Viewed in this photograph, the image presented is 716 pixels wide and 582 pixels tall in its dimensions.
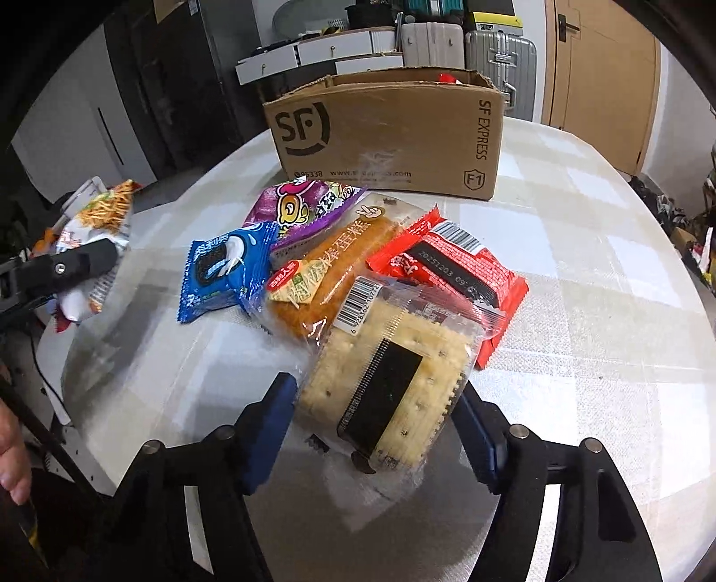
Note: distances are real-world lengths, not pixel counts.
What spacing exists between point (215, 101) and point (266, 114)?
185.9 centimetres

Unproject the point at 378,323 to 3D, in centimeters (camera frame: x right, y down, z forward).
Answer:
(0.3, 0.6, 11.9)

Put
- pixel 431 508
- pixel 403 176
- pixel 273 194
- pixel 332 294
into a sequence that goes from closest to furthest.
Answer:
pixel 431 508 → pixel 332 294 → pixel 273 194 → pixel 403 176

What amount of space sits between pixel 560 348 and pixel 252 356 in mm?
184

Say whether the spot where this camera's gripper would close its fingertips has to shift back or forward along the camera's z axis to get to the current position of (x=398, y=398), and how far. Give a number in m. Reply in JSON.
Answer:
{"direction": "back", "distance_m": 0.025}

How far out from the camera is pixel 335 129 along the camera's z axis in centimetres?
19.7

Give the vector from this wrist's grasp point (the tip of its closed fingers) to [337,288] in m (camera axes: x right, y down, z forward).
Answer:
(-0.018, -0.047, 0.010)

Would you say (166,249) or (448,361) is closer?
(448,361)

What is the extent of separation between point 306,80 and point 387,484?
2.171 m

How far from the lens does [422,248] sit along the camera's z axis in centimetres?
13.9

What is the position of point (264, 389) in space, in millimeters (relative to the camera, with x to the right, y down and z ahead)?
(-60, 45, 142)

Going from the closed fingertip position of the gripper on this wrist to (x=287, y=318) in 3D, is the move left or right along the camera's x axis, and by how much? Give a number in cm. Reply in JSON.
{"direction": "left", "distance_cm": 4.4}

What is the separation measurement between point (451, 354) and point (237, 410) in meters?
0.118

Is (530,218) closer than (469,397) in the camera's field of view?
No

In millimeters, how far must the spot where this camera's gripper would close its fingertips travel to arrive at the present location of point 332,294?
50

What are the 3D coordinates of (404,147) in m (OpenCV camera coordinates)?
(0.028, -0.134, 0.199)

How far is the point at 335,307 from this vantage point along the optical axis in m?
0.137

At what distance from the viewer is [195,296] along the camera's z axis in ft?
0.540

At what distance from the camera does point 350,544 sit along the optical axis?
0.290 ft

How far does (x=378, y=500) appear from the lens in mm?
100

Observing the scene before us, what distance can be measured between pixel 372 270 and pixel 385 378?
5.9 cm

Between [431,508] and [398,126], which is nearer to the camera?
[431,508]

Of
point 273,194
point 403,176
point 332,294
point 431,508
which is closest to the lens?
point 431,508

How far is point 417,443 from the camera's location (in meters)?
0.096

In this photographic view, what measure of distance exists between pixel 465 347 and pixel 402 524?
0.083 metres

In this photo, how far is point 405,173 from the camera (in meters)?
0.220

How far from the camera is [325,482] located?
0.354 ft
